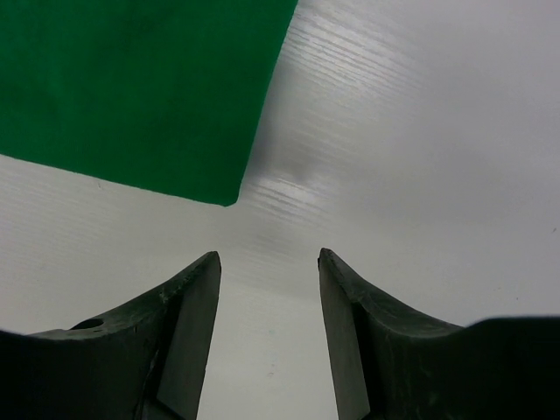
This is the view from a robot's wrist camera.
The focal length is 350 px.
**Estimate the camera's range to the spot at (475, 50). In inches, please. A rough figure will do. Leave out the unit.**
6

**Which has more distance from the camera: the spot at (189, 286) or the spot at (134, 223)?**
spot at (134, 223)

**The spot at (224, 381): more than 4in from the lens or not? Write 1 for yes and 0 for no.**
1

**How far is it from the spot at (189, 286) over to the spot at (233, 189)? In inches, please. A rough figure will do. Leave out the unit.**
3

